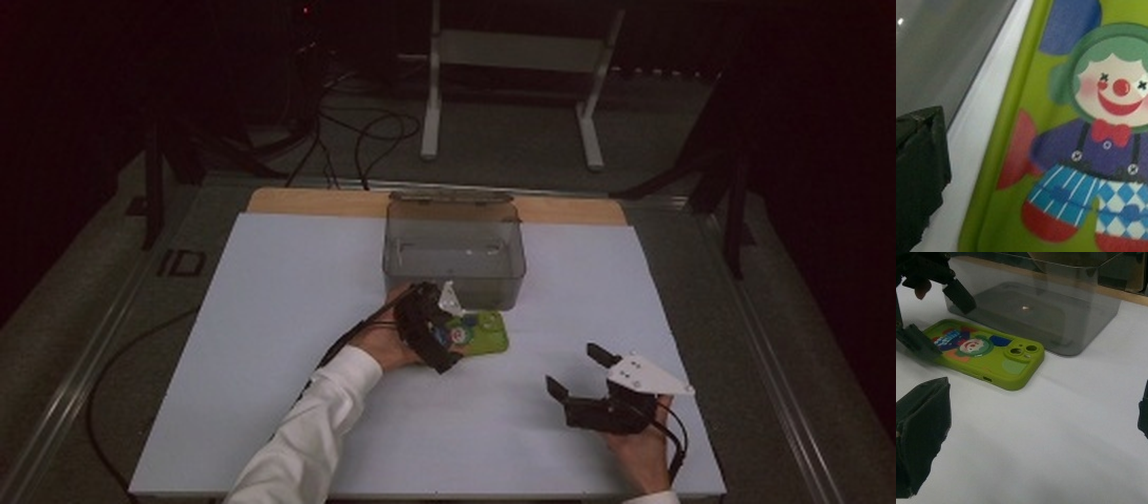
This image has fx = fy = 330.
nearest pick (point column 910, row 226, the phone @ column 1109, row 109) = Point column 910, row 226
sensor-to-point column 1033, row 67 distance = 12 cm
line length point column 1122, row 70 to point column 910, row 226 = 8 cm
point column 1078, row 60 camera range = 11 cm
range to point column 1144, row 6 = 11 cm
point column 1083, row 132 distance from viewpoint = 11 cm
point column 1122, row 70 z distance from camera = 11 cm
